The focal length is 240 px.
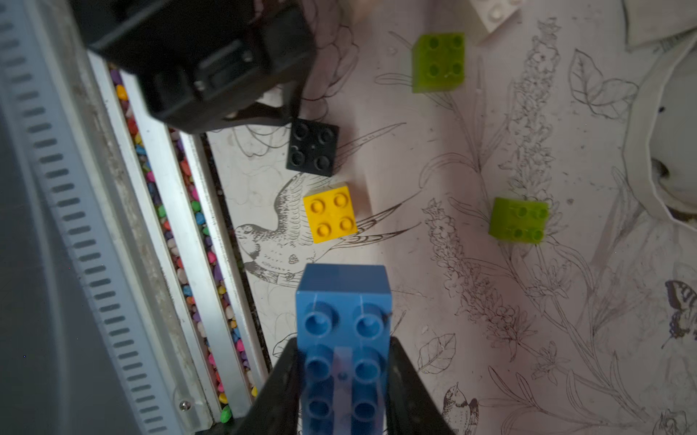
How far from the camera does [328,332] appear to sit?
7.7cm

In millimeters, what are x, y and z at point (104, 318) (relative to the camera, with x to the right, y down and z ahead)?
(-207, 86, 213)

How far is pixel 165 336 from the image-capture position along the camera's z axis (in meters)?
0.218

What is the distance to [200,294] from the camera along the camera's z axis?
0.216 metres

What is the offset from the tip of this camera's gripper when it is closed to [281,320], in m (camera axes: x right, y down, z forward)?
(-0.056, 0.041, 0.128)

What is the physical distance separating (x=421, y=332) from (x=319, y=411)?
173 mm

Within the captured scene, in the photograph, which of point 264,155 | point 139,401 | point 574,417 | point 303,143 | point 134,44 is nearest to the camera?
point 134,44

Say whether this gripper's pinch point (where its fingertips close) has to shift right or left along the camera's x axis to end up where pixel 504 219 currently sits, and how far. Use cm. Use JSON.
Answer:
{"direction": "right", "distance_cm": 12.8}

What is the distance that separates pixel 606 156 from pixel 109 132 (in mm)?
402

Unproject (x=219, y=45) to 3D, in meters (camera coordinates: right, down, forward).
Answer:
(-0.045, -0.057, 0.090)

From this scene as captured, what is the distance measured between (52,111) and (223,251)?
158mm

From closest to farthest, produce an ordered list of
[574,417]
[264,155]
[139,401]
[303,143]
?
1. [303,143]
2. [264,155]
3. [139,401]
4. [574,417]

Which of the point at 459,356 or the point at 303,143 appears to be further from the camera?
the point at 459,356

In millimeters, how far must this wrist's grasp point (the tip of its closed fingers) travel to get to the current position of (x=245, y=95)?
102

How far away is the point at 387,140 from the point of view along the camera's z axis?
19.9cm

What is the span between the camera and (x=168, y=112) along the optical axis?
0.092 metres

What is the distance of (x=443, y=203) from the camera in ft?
0.684

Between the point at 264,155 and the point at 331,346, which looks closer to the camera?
the point at 331,346

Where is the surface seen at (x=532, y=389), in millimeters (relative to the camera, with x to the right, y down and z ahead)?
(189, 164, 243)

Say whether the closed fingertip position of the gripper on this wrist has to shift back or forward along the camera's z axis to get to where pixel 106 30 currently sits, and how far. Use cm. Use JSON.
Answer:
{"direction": "back", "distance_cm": 2.1}

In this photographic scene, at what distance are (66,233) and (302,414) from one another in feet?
0.810

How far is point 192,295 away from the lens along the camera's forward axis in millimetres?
220

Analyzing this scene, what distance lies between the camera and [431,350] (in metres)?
0.233

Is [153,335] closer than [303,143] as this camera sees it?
No

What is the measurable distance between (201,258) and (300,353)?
0.166 meters

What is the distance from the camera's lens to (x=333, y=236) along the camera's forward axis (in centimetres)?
17.0

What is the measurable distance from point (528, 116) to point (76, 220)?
37.5 centimetres
